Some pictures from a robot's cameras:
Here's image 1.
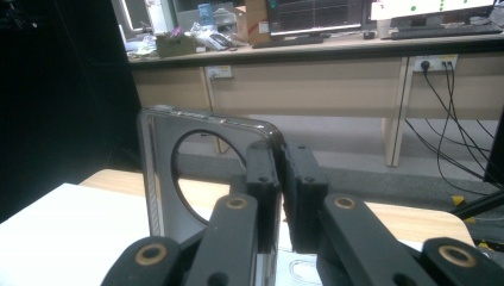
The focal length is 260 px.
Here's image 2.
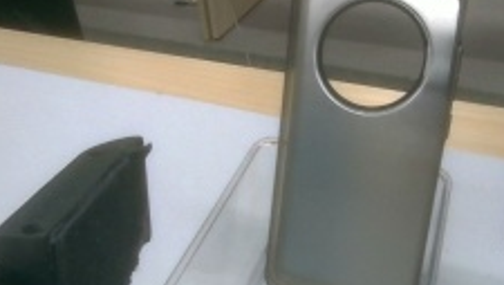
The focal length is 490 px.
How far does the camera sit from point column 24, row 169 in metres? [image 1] Estimated at 1.12 metres.
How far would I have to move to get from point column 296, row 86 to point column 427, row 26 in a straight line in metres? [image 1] My estimate is 0.81 metres.
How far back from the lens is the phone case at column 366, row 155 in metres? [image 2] 0.23 metres.
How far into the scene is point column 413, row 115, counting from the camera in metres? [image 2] Roughly 0.22 metres from the viewpoint.
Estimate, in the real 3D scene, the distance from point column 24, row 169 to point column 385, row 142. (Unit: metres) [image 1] Close to 2.09 metres.
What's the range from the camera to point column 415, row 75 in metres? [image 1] Its depth is about 1.34 metres.
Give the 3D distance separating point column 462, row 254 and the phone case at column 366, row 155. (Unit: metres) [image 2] Estimated: 0.10 metres.
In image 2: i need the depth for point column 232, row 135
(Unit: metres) Point column 232, row 135 sits about 0.38 metres away.
